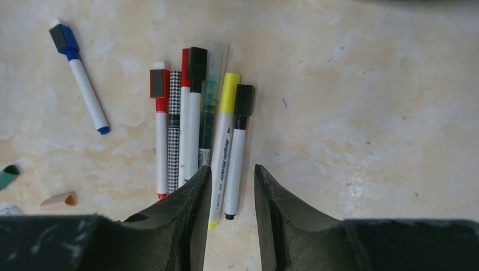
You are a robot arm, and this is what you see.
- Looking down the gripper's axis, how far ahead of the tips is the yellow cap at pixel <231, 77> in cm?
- 7.2 centimetres
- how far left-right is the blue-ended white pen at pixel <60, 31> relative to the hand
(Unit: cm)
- 15.1 centimetres left
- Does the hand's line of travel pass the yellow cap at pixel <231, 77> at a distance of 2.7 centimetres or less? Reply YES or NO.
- YES
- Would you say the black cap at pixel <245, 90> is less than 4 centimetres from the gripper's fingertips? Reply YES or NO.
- NO
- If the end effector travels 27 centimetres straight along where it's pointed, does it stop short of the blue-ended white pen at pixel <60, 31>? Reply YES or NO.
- NO
